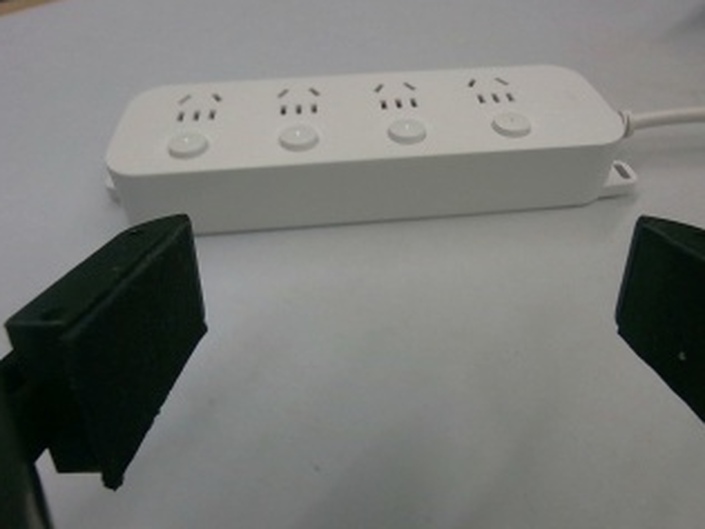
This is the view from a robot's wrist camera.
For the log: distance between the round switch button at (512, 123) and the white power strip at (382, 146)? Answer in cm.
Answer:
About 5.3 centimeters.
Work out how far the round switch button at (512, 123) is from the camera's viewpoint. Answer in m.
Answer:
I'd estimate 0.192 meters.
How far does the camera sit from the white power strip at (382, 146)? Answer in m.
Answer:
It's roughly 0.184 meters from the lens.
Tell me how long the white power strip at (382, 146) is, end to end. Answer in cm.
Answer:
Approximately 19.6 centimeters.
